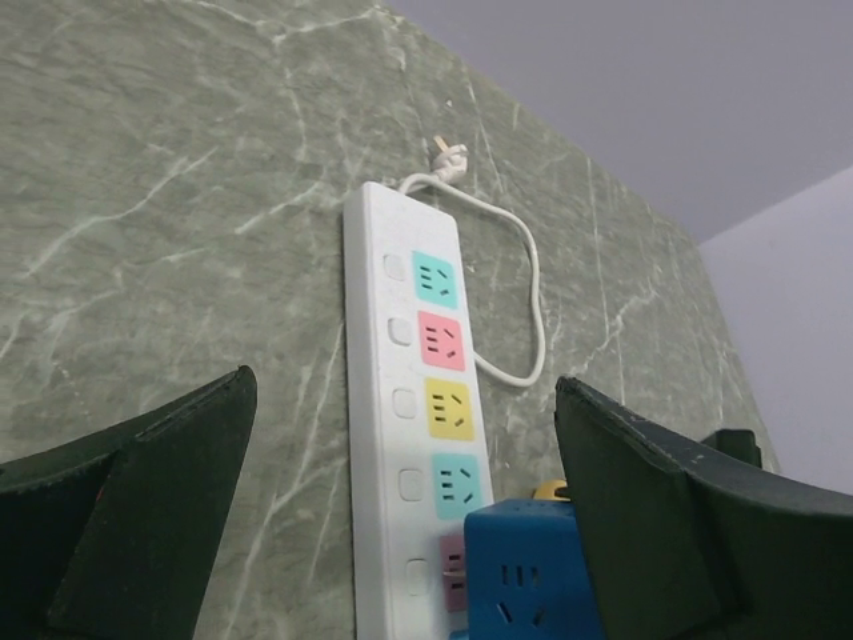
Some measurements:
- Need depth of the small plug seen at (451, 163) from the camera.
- 43.0 centimeters
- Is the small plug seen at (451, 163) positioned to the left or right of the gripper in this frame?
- Right
